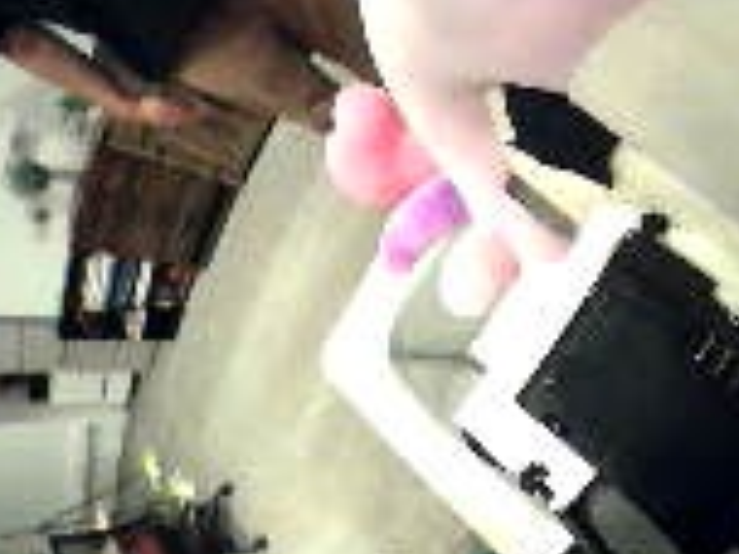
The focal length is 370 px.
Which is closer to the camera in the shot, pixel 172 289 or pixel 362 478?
pixel 362 478

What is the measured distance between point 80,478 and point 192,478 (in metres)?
1.658

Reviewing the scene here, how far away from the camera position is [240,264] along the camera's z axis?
6.556 ft

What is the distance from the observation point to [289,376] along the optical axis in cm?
163.1

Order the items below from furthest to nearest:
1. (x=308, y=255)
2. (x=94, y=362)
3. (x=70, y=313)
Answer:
1. (x=94, y=362)
2. (x=70, y=313)
3. (x=308, y=255)

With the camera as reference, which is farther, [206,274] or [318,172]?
[206,274]

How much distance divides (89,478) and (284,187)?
10.738 feet

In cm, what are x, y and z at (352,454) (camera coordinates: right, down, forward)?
(-7.0, 70.3, 134.9)

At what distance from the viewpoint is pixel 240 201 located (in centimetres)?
210.4

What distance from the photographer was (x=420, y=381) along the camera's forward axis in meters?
0.275

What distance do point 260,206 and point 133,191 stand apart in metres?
0.672

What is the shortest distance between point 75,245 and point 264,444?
4.689 ft

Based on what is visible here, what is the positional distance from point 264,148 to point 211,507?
2.126 meters

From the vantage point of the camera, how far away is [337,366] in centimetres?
47.0

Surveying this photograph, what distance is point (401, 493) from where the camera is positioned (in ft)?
3.890

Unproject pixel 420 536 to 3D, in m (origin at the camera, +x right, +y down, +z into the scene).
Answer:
(0.190, 0.926, 1.096)

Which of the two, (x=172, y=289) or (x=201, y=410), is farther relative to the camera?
(x=172, y=289)

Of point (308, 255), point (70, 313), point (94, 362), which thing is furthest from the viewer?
point (94, 362)

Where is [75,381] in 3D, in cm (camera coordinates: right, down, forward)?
(-230.3, 68.2, 229.1)

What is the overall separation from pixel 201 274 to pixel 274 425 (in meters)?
1.137

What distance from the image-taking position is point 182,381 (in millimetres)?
2251

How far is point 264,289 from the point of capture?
183.1cm

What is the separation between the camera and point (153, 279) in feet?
7.210
